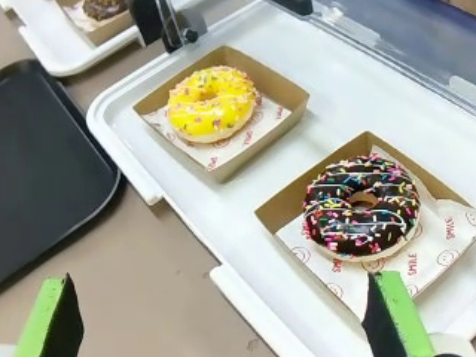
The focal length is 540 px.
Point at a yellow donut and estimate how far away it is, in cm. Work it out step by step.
Location: (211, 104)
Edges: (176, 130), (247, 79)
Size in the image = √((247 − 176)² + (130 − 79)²) = 87 px
Real size ≈ 8.9 cm
Distance = focal length × real size ÷ size in the image = 540 × 8.9 ÷ 87 = 55.2 cm
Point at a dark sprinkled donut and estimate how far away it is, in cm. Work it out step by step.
Location: (363, 206)
Edges: (304, 207), (418, 207)
Size in the image = 418 − 304 = 114 px
Real size ≈ 9.2 cm
Distance = focal length × real size ÷ size in the image = 540 × 9.2 ÷ 114 = 43.6 cm
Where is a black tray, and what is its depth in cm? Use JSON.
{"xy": [3, 173], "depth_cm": 58.8}
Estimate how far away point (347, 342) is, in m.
0.378
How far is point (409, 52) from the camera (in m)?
0.323
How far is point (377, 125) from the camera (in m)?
0.520
